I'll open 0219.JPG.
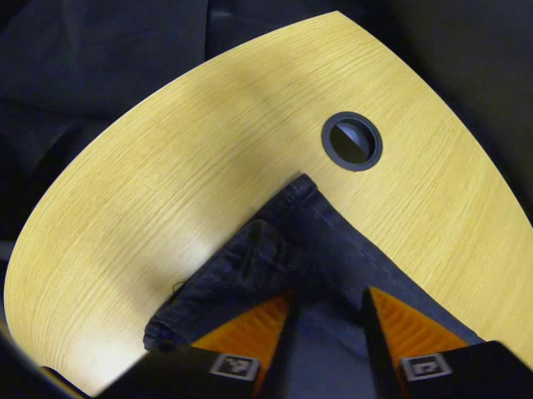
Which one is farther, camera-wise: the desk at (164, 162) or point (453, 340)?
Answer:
The desk at (164, 162)
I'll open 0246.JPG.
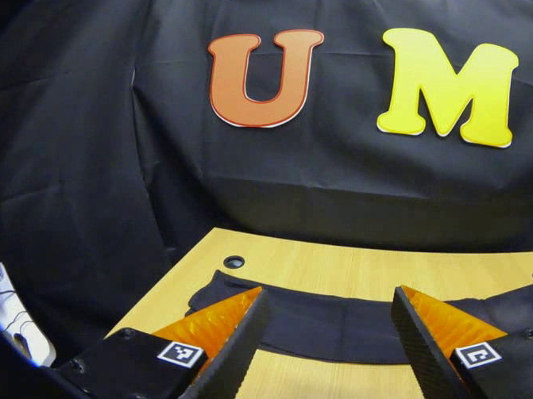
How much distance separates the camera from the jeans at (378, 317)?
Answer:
0.390 metres
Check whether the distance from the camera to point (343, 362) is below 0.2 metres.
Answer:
No
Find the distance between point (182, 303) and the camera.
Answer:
0.472 metres
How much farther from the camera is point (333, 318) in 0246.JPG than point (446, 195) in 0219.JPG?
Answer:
0.202 metres
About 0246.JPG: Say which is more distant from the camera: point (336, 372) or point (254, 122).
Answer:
Point (254, 122)
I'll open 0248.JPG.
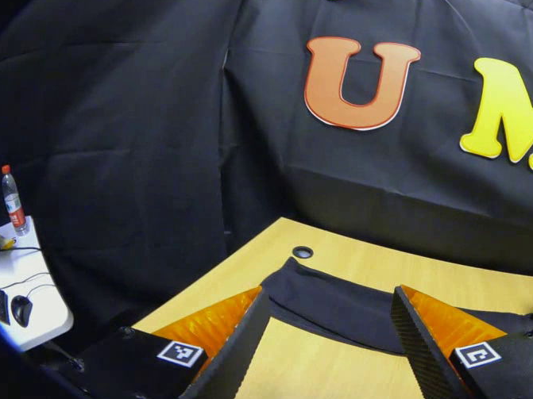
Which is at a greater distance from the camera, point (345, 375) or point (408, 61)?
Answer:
Point (408, 61)
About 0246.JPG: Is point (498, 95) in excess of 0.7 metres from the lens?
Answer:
No
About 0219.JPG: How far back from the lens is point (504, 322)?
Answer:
0.185 metres
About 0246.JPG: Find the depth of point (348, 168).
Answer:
0.578 metres
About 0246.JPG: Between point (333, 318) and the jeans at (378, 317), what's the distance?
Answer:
0.085 metres
